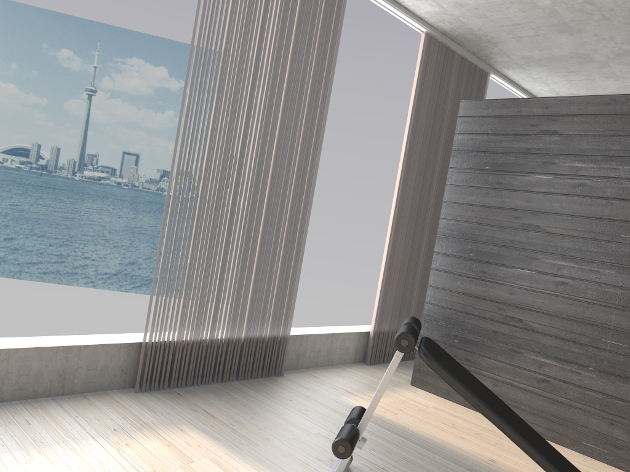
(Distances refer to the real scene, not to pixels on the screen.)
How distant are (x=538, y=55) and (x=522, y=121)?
49.8 inches

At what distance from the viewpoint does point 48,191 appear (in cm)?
2999

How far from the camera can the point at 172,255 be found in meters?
3.03

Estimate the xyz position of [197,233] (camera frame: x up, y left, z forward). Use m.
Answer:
(0.02, 0.67, 3.11)

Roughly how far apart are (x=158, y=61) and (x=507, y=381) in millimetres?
31187

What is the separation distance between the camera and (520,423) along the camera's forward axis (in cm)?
214

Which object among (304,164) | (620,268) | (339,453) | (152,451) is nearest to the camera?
(339,453)

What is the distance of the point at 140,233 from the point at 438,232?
1161 inches

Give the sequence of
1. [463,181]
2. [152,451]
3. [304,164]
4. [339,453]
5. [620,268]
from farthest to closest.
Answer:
[463,181]
[304,164]
[620,268]
[152,451]
[339,453]

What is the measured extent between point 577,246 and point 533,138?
77cm

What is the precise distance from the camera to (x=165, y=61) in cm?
3106

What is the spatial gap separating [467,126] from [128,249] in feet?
97.9

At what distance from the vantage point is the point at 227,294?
3.35 meters

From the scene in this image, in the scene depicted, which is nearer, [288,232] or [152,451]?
[152,451]

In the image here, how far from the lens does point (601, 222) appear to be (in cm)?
326

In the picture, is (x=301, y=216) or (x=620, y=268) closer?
(x=620, y=268)

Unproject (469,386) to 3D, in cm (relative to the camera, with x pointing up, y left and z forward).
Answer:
(-56, -58, 204)

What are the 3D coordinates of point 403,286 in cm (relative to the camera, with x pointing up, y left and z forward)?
(-43, -75, 463)

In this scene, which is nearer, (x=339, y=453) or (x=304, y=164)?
(x=339, y=453)

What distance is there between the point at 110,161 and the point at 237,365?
1172 inches

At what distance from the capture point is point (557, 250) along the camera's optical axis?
11.2 feet

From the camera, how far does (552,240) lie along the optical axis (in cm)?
345

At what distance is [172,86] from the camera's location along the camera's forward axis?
3128 cm
